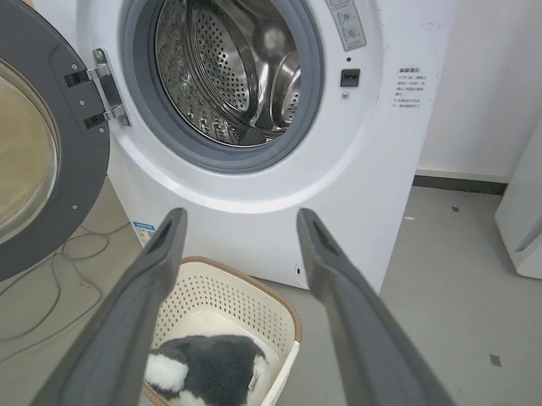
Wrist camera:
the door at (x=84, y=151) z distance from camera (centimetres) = 45.2
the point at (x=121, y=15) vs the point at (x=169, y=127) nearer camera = point at (x=121, y=15)
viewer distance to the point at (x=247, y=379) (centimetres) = 40.5
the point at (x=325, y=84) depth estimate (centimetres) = 38.0
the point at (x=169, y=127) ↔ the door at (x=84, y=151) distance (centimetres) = 15.6
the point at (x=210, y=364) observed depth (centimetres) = 42.4
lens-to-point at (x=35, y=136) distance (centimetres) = 37.9
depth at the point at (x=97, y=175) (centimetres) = 48.9
